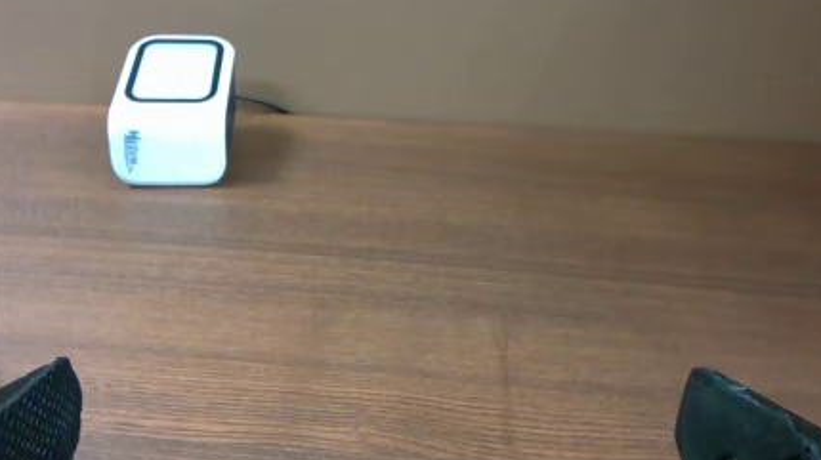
> If someone crossed the white scanner at [170, 105] over to the gripper's opposite side, would it move left or right as seen by the camera?
right
> Taking leftward in the camera view as positive, is the sideways position of the white scanner at [170, 105] minus that of the gripper negative or positive?
positive
